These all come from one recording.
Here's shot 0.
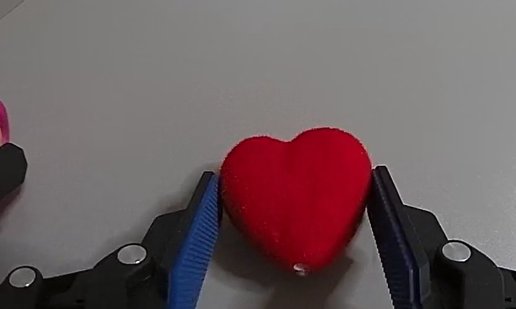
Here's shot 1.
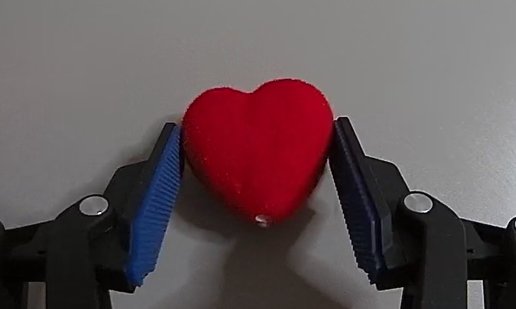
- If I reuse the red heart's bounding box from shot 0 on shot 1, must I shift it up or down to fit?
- Up.
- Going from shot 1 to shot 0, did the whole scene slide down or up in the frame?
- Down.
